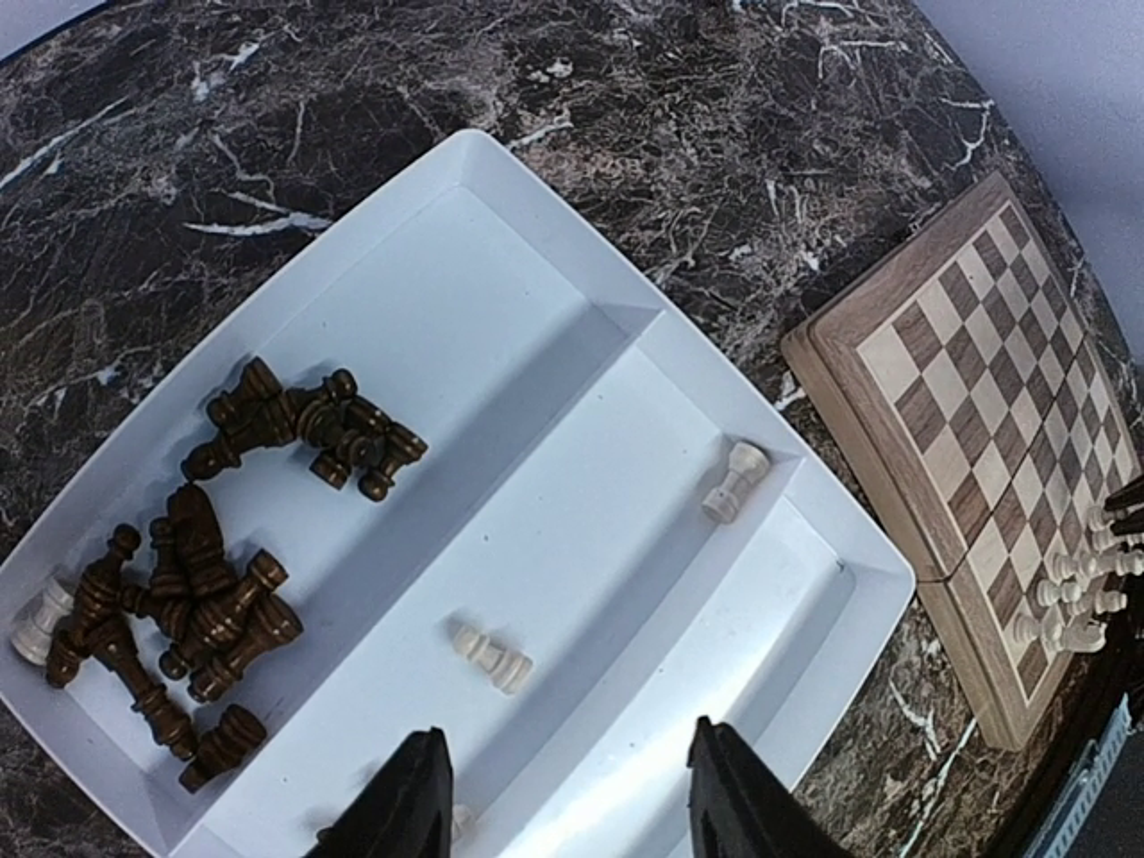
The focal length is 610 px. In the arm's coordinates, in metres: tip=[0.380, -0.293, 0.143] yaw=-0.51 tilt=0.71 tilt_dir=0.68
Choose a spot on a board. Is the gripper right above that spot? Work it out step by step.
Board: pixel (951, 370)
Going straight down, the gripper lands at: (465, 662)
Offset right in the picture ~ 0.249 m
Offset up in the picture ~ 0.124 m
Picture right, in the arm's axes = (cos(yaw), sin(yaw)) = (cos(-0.51), sin(-0.51)) = (0.873, -0.488)
Picture up, in the arm's axes = (-sin(yaw), cos(yaw)) = (0.488, 0.873)
Move = offset right * picture right + offset up * picture up = 0.249 * (0.873, -0.488) + 0.124 * (0.488, 0.873) = (0.278, -0.013) m
Target = tip + move = (0.380, -0.293) + (0.278, -0.013) = (0.658, -0.306) m
Length of the move = sqrt(0.278**2 + (-0.013)**2) = 0.278 m
Lined up (within 0.02 m)? 0.278 >= 0.02, so no
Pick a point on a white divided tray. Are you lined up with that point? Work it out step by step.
White divided tray: pixel (578, 415)
Going straight down, the gripper lands at: (465, 662)
Offset right in the picture ~ 0.044 m
Offset up in the picture ~ 0.092 m
Picture right, in the arm's axes = (cos(yaw), sin(yaw)) = (cos(-0.51), sin(-0.51)) = (0.873, -0.488)
Picture up, in the arm's axes = (-sin(yaw), cos(yaw)) = (0.488, 0.873)
Move = offset right * picture right + offset up * picture up = 0.044 * (0.873, -0.488) + 0.092 * (0.488, 0.873) = (0.083, 0.059) m
Target = tip + move = (0.380, -0.293) + (0.083, 0.059) = (0.463, -0.234) m
Length of the move = sqrt(0.083**2 + 0.059**2) = 0.102 m
Lined up (within 0.02 m)? 0.102 >= 0.02, so no
